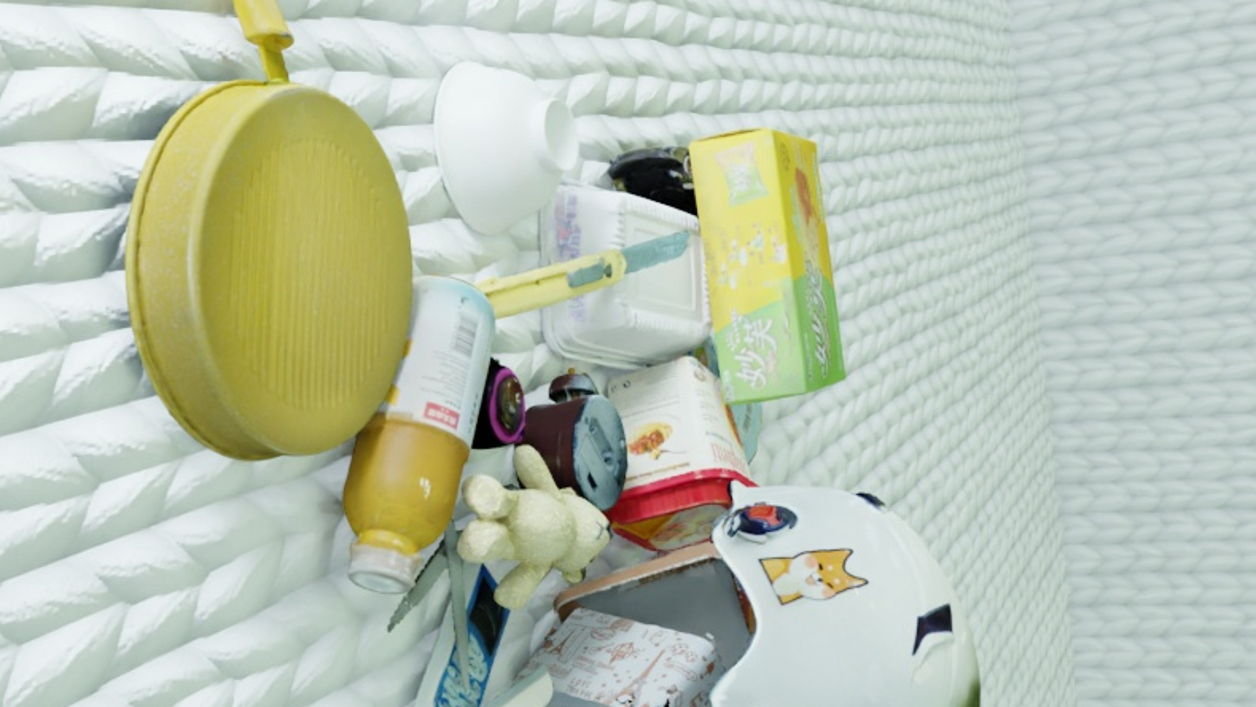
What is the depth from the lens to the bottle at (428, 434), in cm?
85.0
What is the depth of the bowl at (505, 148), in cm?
98.6
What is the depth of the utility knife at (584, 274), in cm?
102.0
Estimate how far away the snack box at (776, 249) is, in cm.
117.9
